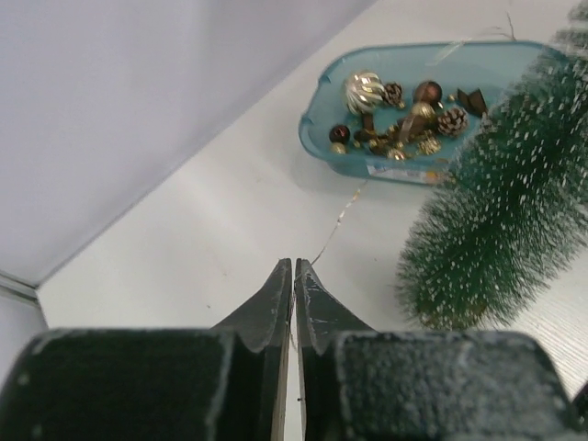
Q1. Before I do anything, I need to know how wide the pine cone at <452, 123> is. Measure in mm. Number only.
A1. 45

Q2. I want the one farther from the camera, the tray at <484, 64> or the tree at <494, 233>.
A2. tray

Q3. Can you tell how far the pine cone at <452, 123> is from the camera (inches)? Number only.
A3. 21.8

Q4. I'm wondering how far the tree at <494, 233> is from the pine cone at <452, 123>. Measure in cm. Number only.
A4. 34.3

